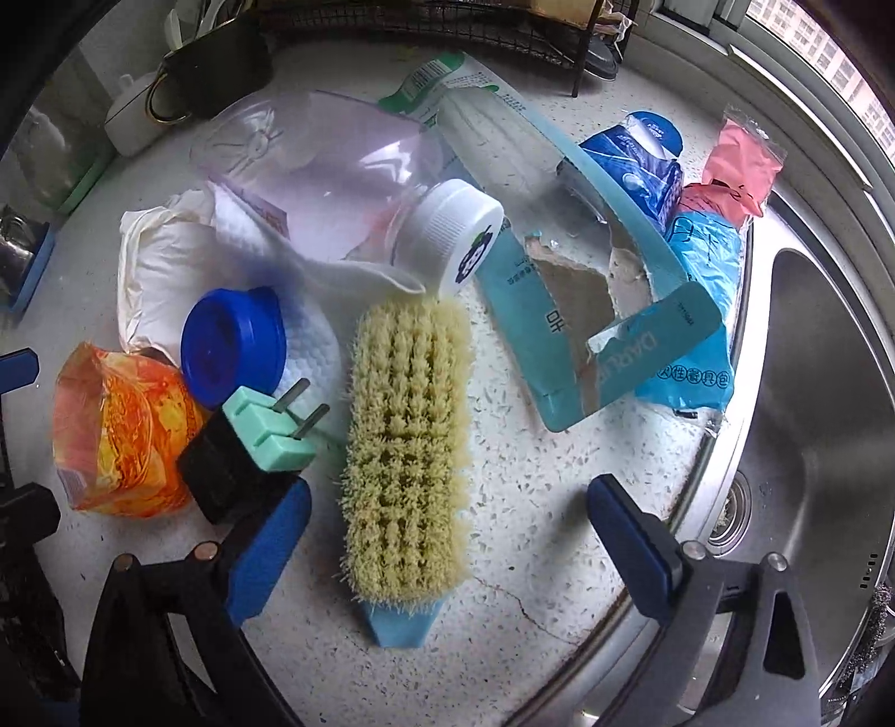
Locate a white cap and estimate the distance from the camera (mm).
(450, 233), 91 mm
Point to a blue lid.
(232, 344)
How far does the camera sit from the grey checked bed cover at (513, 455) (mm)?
Grey checked bed cover not visible.
